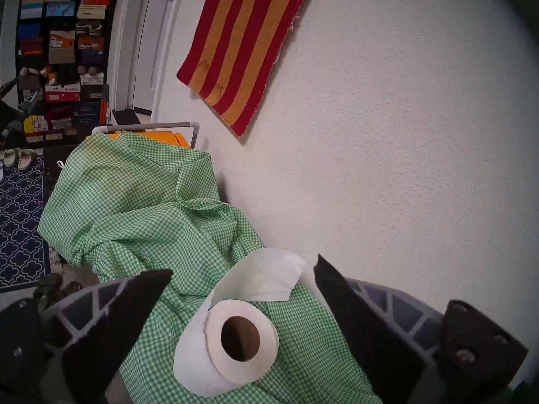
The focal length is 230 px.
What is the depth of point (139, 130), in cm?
55.4
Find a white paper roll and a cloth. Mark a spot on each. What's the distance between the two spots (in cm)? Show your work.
White paper roll: pixel (214, 362), depth ~ 20.3 cm
Cloth: pixel (134, 204), depth ~ 44.1 cm
Gap across the image ~ 24.1 cm
Depth gap = 44.1 - 20.3 = 23.8 cm
Straight-line distance = sqrt(gap across the image**2 + depth gap**2) = sqrt(24.1**2 + 23.8**2) = 33.9 cm
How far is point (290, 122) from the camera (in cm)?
45.6
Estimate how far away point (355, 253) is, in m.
0.394
